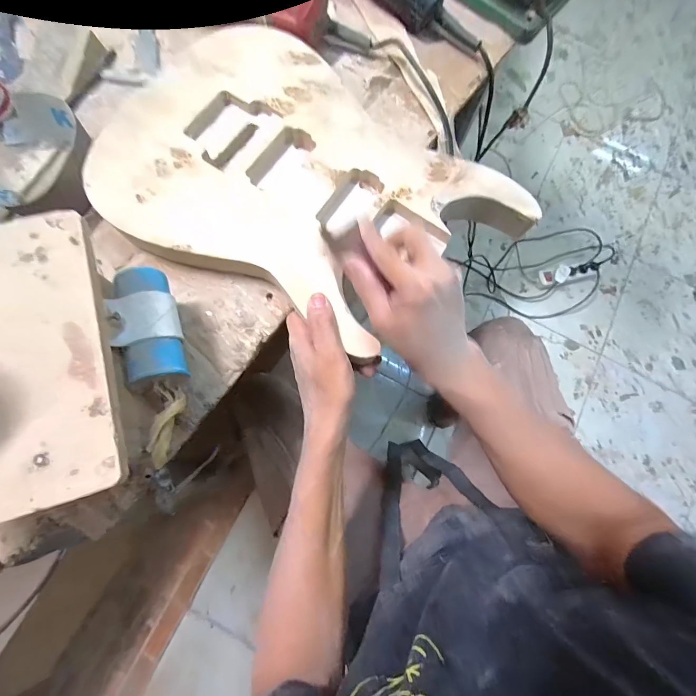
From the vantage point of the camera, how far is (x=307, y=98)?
1.273ft

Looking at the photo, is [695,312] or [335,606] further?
[695,312]

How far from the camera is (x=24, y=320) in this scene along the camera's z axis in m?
0.231

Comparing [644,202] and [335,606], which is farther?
[644,202]

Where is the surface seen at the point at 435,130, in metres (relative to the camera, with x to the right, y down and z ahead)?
(0.111, -0.275, 0.445)

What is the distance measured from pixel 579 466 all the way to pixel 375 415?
75.9 cm

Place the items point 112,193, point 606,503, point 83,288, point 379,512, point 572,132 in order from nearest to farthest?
point 83,288, point 606,503, point 112,193, point 379,512, point 572,132

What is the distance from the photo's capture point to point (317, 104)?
0.386 metres

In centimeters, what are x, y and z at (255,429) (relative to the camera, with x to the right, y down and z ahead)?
(-13.7, 12.2, 52.3)

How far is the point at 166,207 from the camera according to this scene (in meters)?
0.355

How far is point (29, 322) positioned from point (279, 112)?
12.32 inches

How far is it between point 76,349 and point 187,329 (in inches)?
5.51

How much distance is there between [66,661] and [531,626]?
1189 millimetres

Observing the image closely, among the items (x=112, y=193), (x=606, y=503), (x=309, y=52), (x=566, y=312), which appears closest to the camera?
(x=606, y=503)

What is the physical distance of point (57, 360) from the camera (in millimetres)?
227

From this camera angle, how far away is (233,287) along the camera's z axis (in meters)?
0.382

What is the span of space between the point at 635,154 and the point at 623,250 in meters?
0.387

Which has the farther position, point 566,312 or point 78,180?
point 566,312

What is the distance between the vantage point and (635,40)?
1398 mm

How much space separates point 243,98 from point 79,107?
21.5 cm

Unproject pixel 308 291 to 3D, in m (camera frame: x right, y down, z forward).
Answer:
(-0.039, -0.056, 0.346)

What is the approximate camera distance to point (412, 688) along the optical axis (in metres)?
0.211

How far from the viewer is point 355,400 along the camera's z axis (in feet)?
3.440
